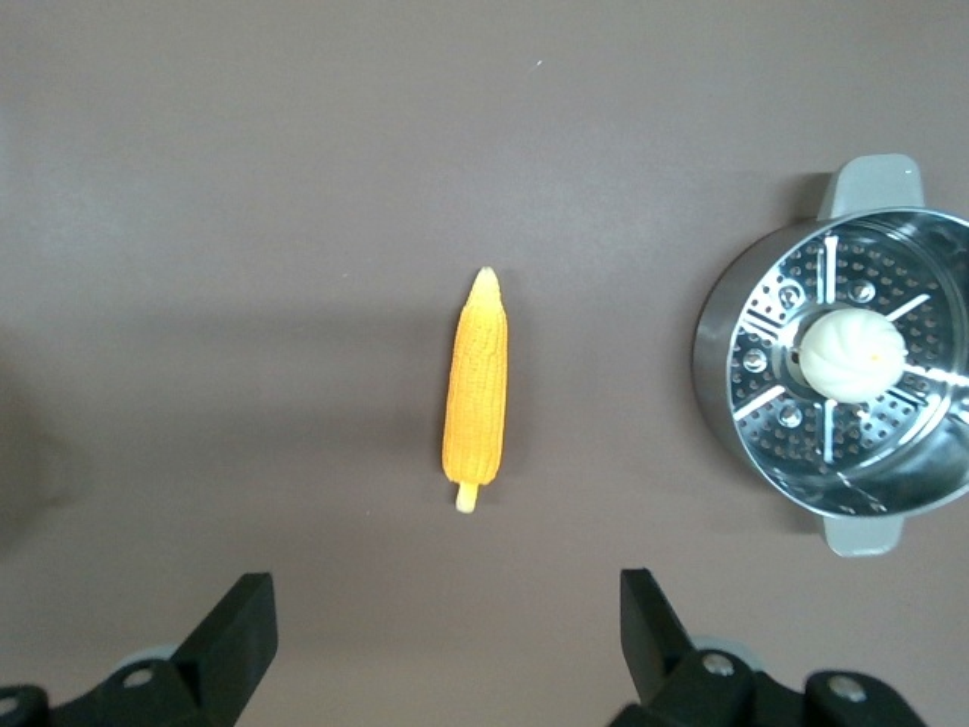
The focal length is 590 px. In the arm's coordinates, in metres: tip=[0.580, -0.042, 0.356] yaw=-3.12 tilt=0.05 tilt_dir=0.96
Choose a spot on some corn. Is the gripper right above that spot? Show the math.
Corn: pixel (479, 364)
Going straight down, the gripper lands at: (483, 378)
Gap right in the picture: about -0.003 m
Gap up in the picture: about 0.011 m
Picture right, in the arm's axes = (cos(yaw), sin(yaw)) = (cos(-3.12), sin(-3.12)) = (-1.000, -0.022)
Picture up, in the arm's axes = (-sin(yaw), cos(yaw)) = (0.022, -1.000)
Move = gap right * picture right + gap up * picture up = -0.003 * (-1.000, -0.022) + 0.011 * (0.022, -1.000) = (0.003, -0.011) m
New position = tip + move = (0.580, -0.042) + (0.003, -0.011) = (0.583, -0.053) m
Length of the move = sqrt(0.003^2 + (-0.011)^2) = 0.011 m
Lined up (within 0.02 m)? 0.011 < 0.02, so yes
